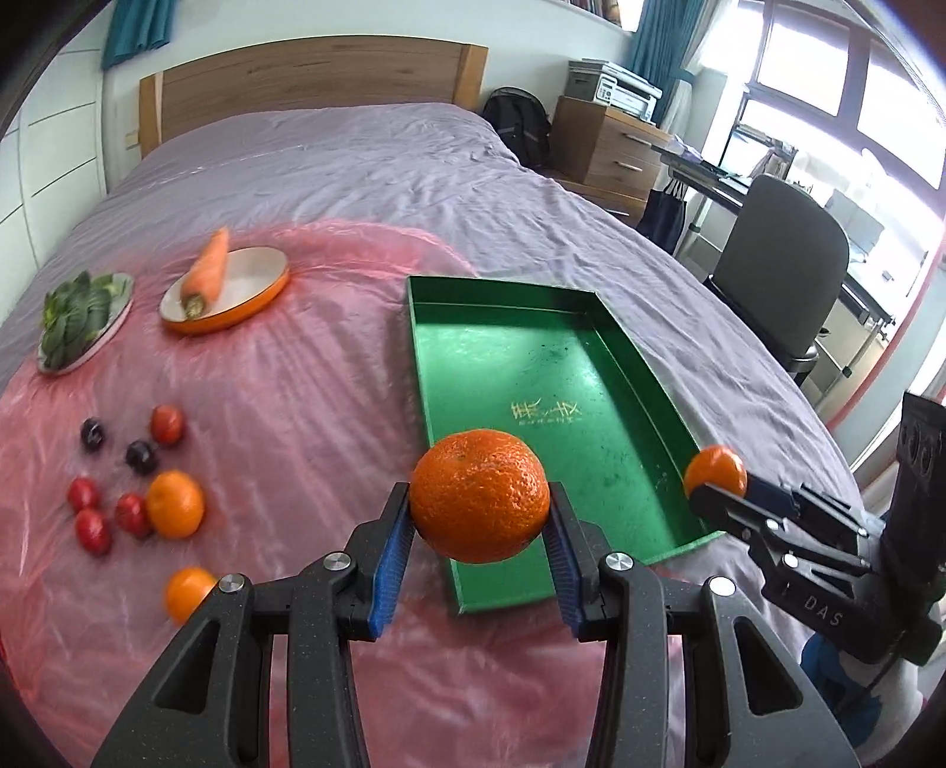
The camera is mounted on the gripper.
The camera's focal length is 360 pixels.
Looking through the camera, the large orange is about 4 inches away.
